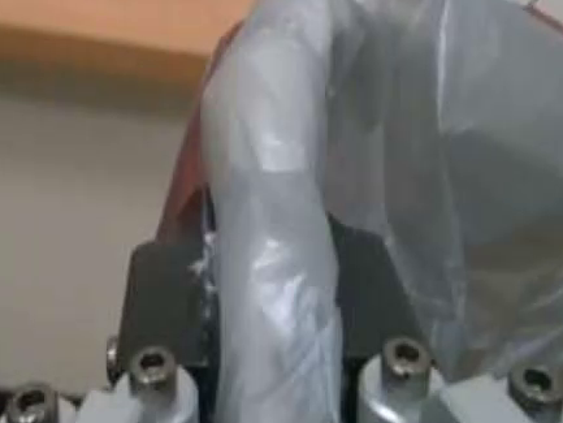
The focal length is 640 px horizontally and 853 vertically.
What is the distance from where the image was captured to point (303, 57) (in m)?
0.140

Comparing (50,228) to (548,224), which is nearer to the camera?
(548,224)

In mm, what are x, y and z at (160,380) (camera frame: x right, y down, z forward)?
(-19, 19, 96)

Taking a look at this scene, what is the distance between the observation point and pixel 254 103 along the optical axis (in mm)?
130

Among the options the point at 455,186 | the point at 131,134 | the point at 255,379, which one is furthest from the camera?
the point at 131,134

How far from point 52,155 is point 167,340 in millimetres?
233

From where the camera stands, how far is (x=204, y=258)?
0.407ft

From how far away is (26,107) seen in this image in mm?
304

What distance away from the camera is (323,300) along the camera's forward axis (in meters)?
0.109

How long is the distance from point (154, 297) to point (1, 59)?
8.75 inches

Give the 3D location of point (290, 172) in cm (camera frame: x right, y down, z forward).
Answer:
(0.2, -0.6, 12.3)

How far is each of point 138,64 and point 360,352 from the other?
22.1 cm

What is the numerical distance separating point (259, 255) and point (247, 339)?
0.039 ft

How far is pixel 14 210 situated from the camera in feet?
1.053

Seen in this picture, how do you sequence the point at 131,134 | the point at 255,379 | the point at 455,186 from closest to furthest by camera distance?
1. the point at 255,379
2. the point at 455,186
3. the point at 131,134

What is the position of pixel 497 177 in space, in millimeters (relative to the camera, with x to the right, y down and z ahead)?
(60, -7, 186)

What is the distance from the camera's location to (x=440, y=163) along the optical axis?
183 mm

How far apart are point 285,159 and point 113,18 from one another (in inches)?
8.97

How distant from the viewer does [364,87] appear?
17.4 cm

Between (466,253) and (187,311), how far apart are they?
0.105 m

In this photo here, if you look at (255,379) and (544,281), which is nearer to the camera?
(255,379)

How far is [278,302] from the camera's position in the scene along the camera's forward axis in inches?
4.21

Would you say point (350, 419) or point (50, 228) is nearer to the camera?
point (350, 419)
